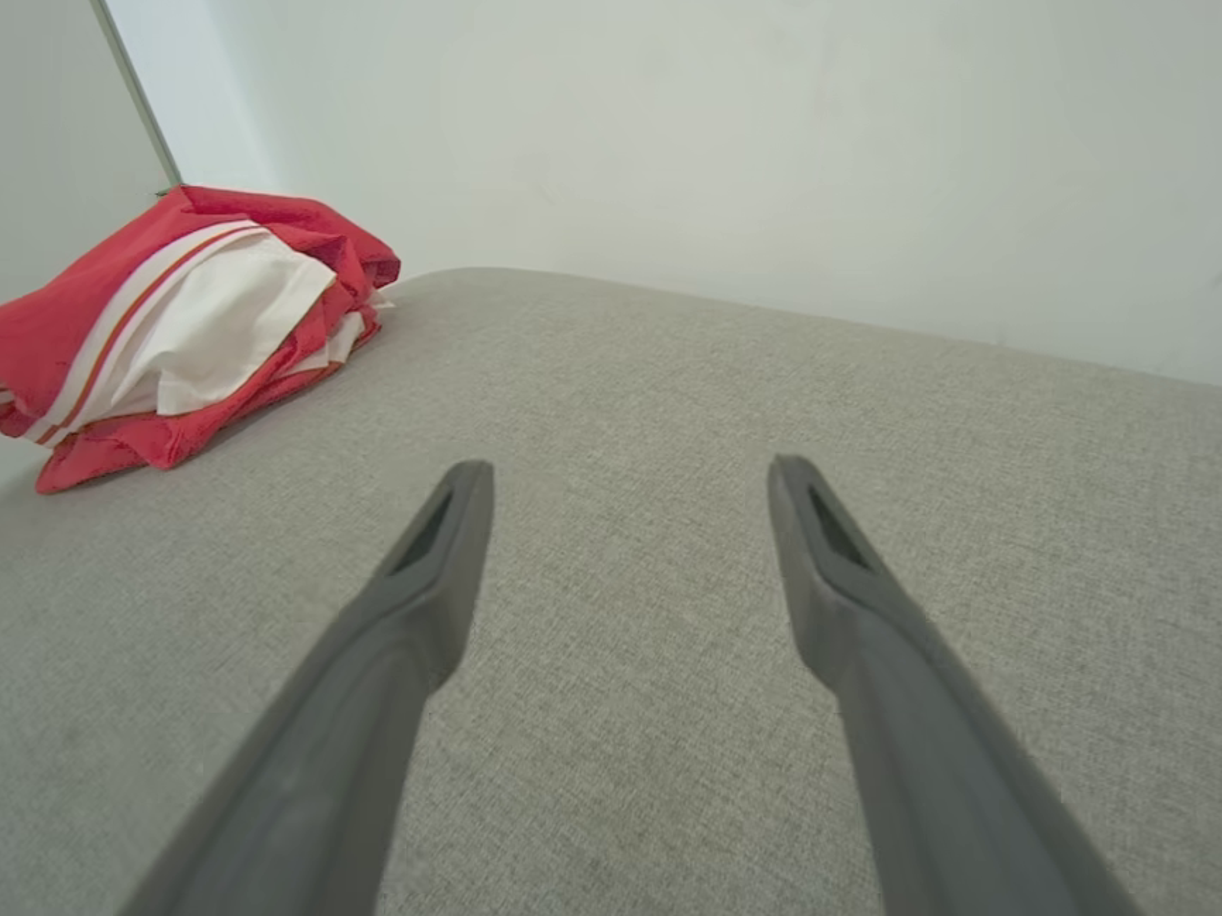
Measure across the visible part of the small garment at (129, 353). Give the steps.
Physical size ≈ 12.1 cm
Opposite edges: (76, 263), (189, 455)
Size in the image = √((189 - 76)² + (455 - 263)²) = 223 px
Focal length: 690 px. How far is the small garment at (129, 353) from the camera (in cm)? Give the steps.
Distance from the camera = focal length · physical size / size in the image = 690 · 12.1 / 223 = 37.4 cm
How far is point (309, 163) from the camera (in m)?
0.971
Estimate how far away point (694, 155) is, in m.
0.604
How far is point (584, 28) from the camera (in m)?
0.605
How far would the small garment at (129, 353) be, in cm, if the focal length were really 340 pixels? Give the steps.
Distance from the camera = focal length · physical size / size in the image = 340 · 12.1 / 223 = 18.4 cm
